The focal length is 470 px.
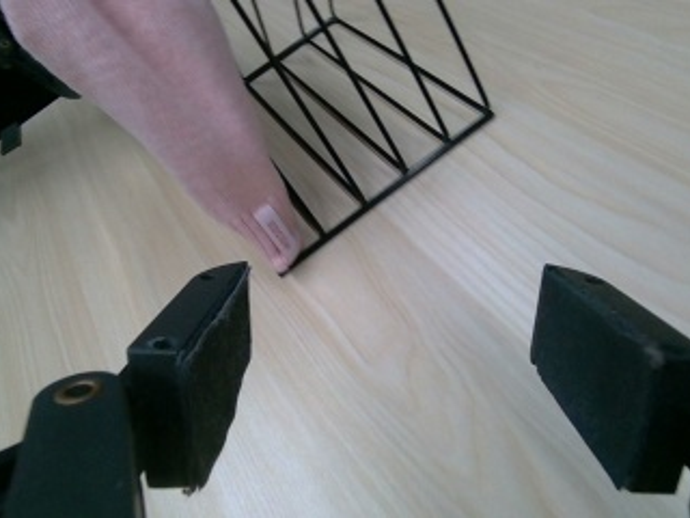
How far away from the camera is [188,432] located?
7.0 centimetres

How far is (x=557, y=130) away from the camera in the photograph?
26.4 cm

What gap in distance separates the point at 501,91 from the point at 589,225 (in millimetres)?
112

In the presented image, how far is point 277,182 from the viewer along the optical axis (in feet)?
0.78

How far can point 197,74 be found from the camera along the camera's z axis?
19.2 cm

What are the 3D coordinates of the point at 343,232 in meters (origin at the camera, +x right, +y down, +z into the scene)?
(-0.001, -0.016, 0.275)

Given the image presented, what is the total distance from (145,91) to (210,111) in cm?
2.7

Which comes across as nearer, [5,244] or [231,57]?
[231,57]

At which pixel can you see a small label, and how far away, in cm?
(277, 229), 24.5 cm

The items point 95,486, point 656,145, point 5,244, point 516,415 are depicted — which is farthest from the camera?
point 5,244

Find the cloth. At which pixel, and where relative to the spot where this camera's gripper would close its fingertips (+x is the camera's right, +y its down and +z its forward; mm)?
(158, 98), offset (-84, -71, 76)

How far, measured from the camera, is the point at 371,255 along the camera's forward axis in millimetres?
260

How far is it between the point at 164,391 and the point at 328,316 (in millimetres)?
183

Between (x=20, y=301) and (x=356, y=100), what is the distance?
284 millimetres

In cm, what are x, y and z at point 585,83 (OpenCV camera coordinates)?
(14.2, -10.4, 27.5)

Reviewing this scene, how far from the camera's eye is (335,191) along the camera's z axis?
29.4 cm

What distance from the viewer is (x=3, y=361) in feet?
1.03

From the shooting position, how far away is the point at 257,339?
256 mm

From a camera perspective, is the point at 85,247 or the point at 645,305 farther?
the point at 85,247
